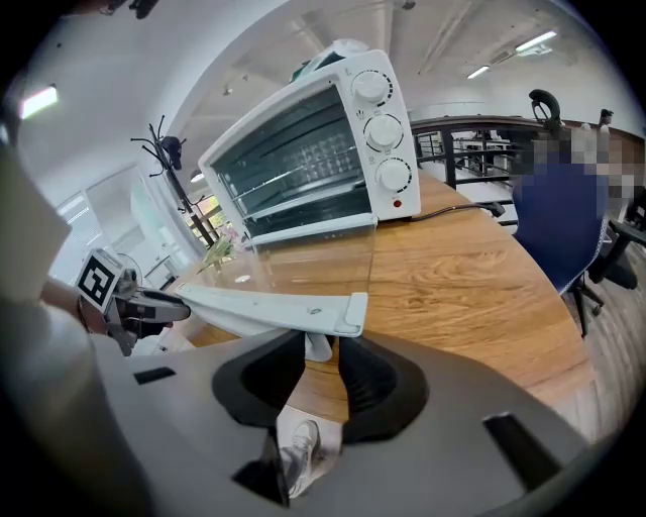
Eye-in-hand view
1. Does pixel 290,241 lie farther from the camera than pixel 312,266? True or false?
True.
2. Report the point-to-point distance between pixel 290,241 and pixel 420,278. Measure in centimeters.
28.5 cm.
3. Depth estimate for pixel 356,118, please. Measure in centimeters.
16.5 cm.
4. Estimate depth: pixel 299,222. Measure in centimeters.
34.6 cm.
